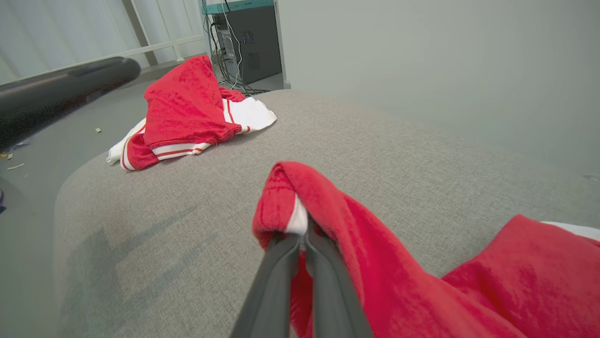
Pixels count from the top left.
So is the dark cabinet seen at (248, 42) further from the camera than 100 centimetres, would you say?
yep
Report the depth value at the spot at (181, 298). (Unit: centimeters)
16.6 centimetres
How far would I have to move to get from the spot at (172, 286) to the dark cabinet seen at (248, 42) in a straight line, in centimeters?
167.2 centimetres
What's the z-distance of the spot at (228, 254) from the camera, in centimeters?
18.4 centimetres
what is distance of the spot at (44, 119) to the camera
(Unit: centimeters)
9.8 centimetres
What's the distance from my viewpoint to the spot at (409, 206), in centimeters?
20.0 centimetres
